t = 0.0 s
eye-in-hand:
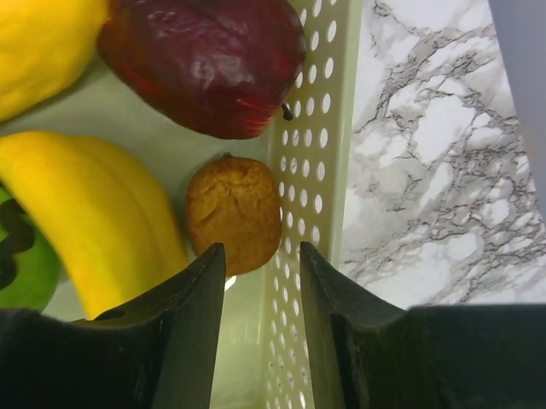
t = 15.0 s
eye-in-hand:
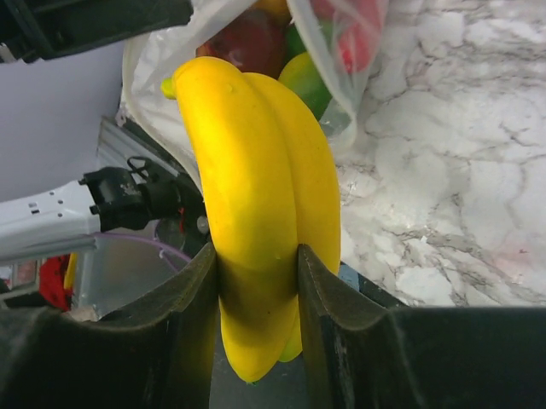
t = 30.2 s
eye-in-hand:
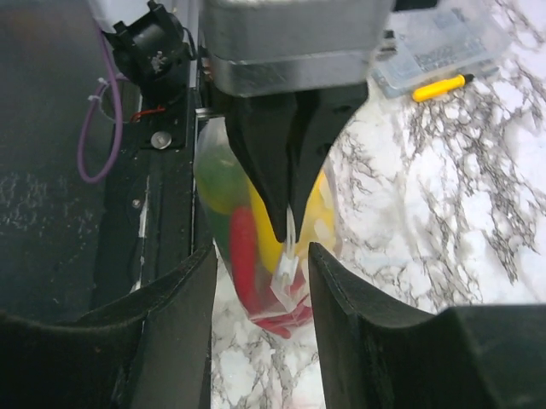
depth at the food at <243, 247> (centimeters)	30.2
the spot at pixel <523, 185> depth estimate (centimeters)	46.0
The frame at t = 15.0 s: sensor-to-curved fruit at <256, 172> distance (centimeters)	12.1
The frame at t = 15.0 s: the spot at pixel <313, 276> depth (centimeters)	10.1
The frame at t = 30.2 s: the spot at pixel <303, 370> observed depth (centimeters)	38.7
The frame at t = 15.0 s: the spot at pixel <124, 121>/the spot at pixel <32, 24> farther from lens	spot at pixel <124, 121>
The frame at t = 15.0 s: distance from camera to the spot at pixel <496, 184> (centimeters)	29.5
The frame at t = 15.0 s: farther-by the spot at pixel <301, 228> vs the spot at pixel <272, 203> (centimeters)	2.2
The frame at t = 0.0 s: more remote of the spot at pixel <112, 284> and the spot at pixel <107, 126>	spot at pixel <107, 126>
